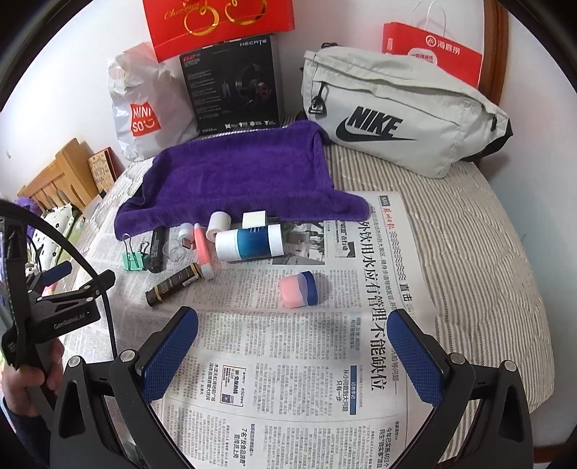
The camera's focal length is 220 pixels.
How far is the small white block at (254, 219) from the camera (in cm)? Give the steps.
True span ~ 3.0 cm
Edge pixels: (242, 221), (266, 218)
Apparent span = sqrt((266 - 242)**2 + (221 - 218)**2) = 24 px
Depth = focal length * true span / apparent span = 220 * 3.0 / 24 = 27.5 cm
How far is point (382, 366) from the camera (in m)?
0.175
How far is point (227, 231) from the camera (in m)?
0.246
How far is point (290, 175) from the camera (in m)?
0.344
